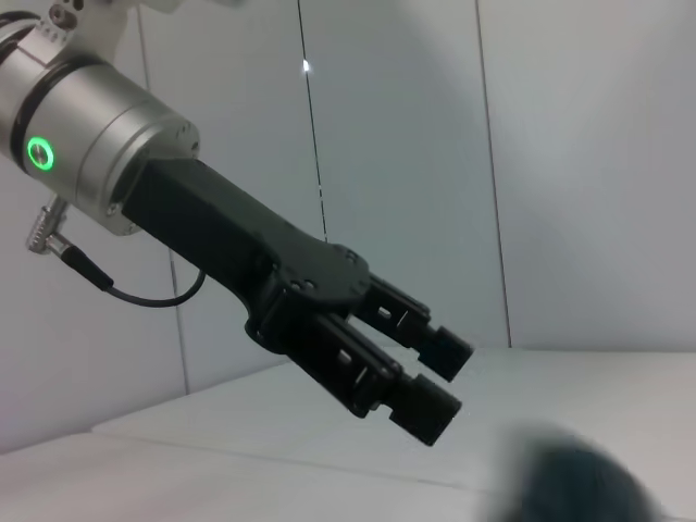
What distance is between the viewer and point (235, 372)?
1.141 m

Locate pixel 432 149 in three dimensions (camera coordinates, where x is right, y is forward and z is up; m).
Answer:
(0.138, 1.177, 0.202)

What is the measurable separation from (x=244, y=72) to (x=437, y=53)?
0.348 m

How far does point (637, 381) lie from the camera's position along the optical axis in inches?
33.69

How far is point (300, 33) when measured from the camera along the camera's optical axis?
1317mm

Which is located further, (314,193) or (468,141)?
(314,193)

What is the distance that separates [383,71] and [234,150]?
1.022 ft

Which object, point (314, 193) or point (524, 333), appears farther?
point (314, 193)

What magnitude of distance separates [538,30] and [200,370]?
2.521ft

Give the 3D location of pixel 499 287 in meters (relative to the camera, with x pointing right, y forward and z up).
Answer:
(0.248, 1.130, -0.043)

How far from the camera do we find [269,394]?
3.320ft

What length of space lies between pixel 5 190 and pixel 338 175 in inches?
24.07

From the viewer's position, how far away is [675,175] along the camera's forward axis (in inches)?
37.59

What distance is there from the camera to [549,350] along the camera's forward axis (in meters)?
1.091

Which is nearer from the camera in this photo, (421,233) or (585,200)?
(585,200)

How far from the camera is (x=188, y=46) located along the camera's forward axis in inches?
43.56

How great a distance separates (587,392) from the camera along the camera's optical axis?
828 millimetres
